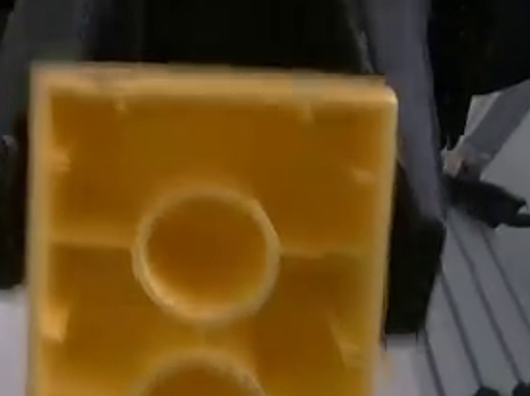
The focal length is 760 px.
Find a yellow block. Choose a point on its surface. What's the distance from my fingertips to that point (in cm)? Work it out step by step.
Where the fingertips would meet: at (157, 385), depth ≈ 9.5 cm
Yellow block: at (211, 201), depth ≈ 6.6 cm
Ahead = object depth - fingertip depth = 6.6 - 9.5 = -2.9 cm
Right of the fingertips ≈ 0.5 cm
Down from the fingertips ≈ -2.7 cm
Straight-line distance = √(ahead² + right² + down²) = √((-2.9)² + 0.5² + (-2.7)²) = 4.0 cm
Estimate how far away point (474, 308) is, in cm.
64.3
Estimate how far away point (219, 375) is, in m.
0.068
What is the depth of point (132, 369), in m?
0.068
